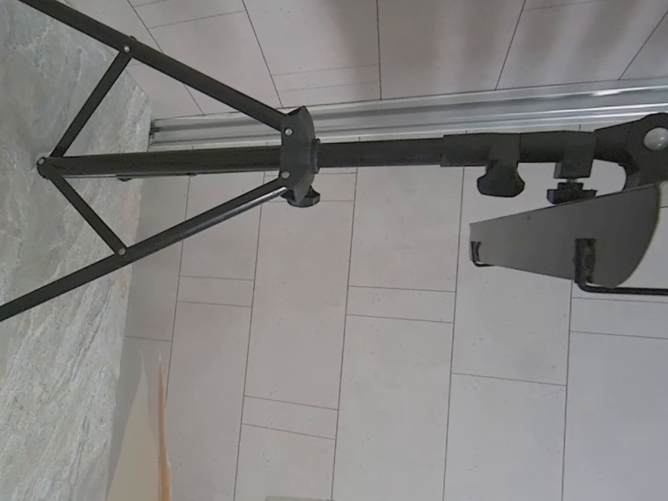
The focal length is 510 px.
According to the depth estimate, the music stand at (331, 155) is forty-two centimetres from the camera.
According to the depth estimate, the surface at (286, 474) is sixty-eight centimetres from the camera.
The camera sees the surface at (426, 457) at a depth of sixty-eight centimetres.
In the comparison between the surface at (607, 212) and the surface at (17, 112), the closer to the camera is the surface at (607, 212).
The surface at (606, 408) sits sixty-eight centimetres from the camera.
